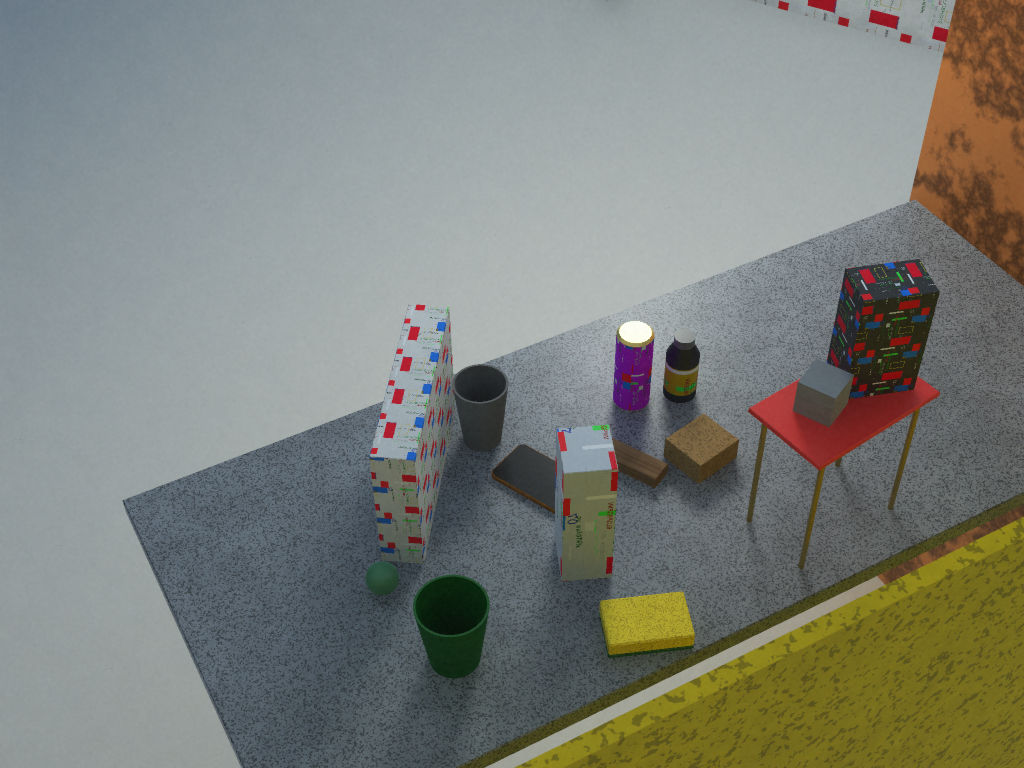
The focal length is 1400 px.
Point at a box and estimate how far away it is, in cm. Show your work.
Pixel: (883, 326)
Edge pixels: (869, 395), (896, 262)
Apparent size = √((896 − 869)² + (395 − 262)²) = 136 px
Actual size ≈ 17.2 cm
Distance = focal length × actual size / apparent size = 1400 × 17.2 / 136 = 177.1 cm
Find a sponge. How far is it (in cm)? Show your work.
Pixel: (646, 624)
Edge pixels: (602, 629), (690, 619)
Apparent size = √((690 − 602)² + (629 − 619)²) = 89 px
Actual size ≈ 11.0 cm
Distance = focal length × actual size / apparent size = 1400 × 11.0 / 89 = 173.0 cm
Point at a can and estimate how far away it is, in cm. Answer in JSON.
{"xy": [633, 365], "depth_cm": 195.0}
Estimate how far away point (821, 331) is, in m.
2.135
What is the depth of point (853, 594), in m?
2.869
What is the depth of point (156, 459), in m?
3.163
